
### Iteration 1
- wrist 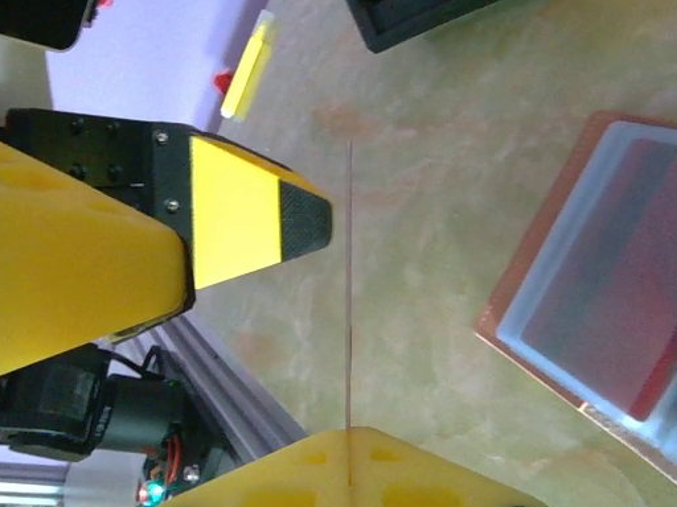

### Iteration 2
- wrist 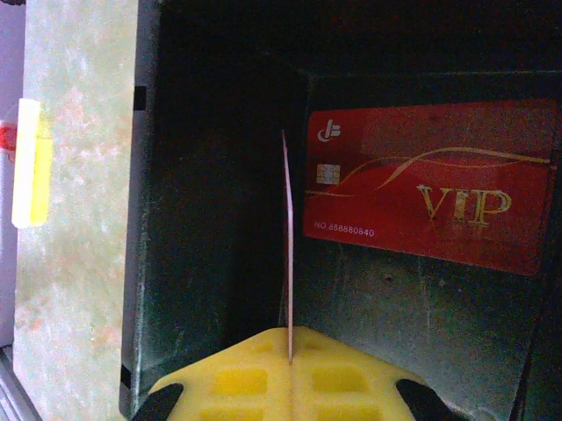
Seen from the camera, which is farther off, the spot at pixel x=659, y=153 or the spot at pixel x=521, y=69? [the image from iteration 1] the spot at pixel x=521, y=69
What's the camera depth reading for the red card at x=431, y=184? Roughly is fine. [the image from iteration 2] 12 cm
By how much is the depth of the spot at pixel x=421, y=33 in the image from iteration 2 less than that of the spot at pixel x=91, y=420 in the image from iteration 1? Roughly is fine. 30 cm
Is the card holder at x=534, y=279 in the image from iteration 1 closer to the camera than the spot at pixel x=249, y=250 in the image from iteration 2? no
